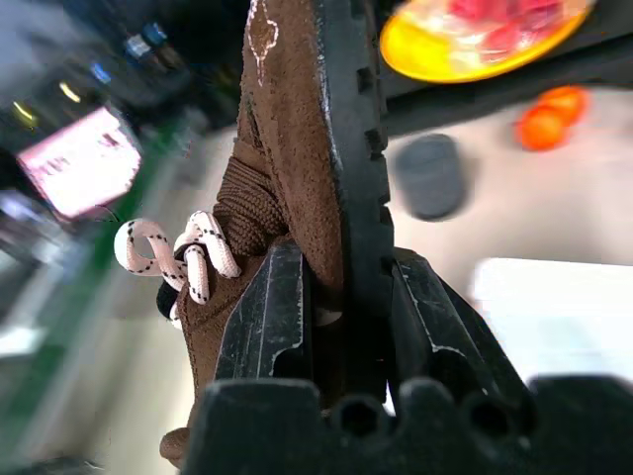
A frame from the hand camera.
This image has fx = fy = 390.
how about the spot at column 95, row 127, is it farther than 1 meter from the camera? no
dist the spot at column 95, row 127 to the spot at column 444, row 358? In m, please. about 0.818 meters
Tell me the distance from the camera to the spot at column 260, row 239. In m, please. about 0.118 meters
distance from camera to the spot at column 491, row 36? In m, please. about 0.344 meters
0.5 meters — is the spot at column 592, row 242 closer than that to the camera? yes
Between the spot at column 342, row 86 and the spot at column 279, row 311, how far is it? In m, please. about 0.045 meters
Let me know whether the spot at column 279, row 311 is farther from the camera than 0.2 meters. no
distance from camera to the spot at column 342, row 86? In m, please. about 0.077 meters
